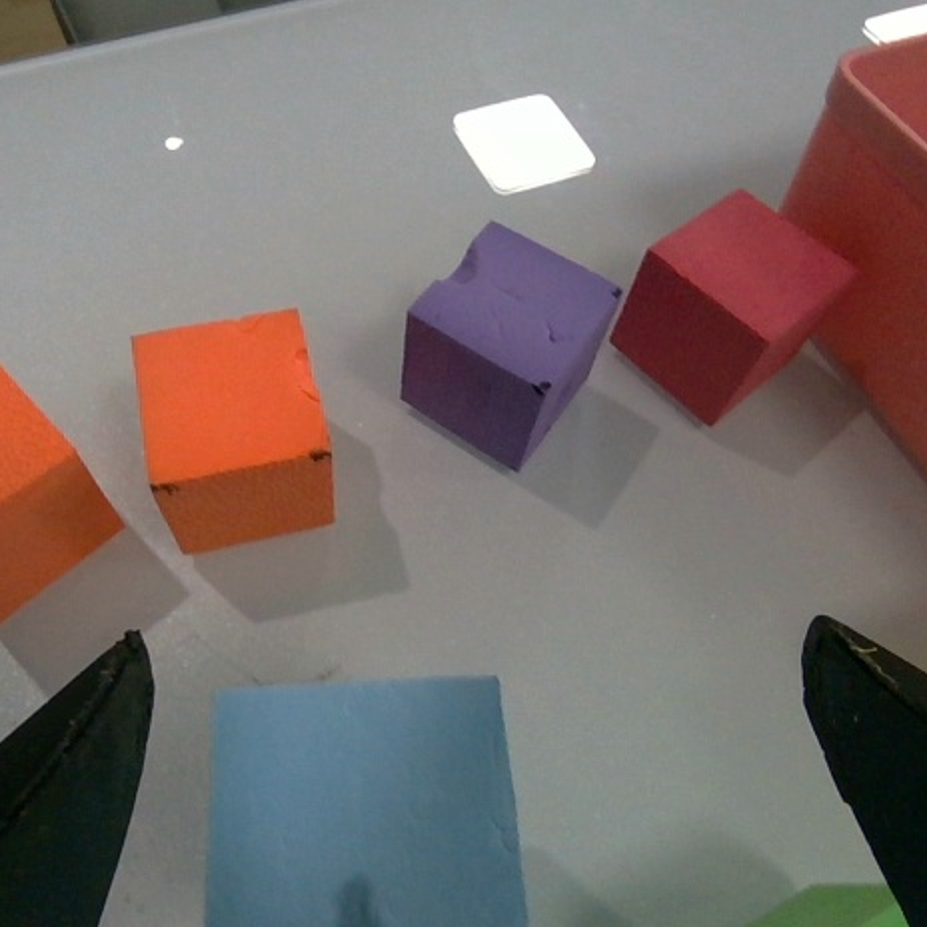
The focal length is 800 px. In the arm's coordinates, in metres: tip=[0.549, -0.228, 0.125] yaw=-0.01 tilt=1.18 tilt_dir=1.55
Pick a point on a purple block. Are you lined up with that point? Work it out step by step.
Purple block: at (506, 336)
Where the gripper would land if lowered straight down: (412, 777)
Error right in the picture ≈ 0.037 m
Error up in the picture ≈ 0.162 m
Picture right, in the arm's axes = (cos(yaw), sin(yaw)) = (cos(-0.01), sin(-0.01)) = (1.000, -0.010)
Picture up, in the arm's axes = (-sin(yaw), cos(yaw)) = (0.010, 1.000)
Move = error right × picture right + error up × picture up = 0.037 × (1.000, -0.010) + 0.162 × (0.010, 1.000) = (0.039, 0.162) m
New position = tip + move = (0.549, -0.228) + (0.039, 0.162) = (0.588, -0.066) m
Distance to move = √(0.039² + 0.162²) = 0.167 m
Lined up (within 0.02 m)? 0.167 ≥ 0.02, so no
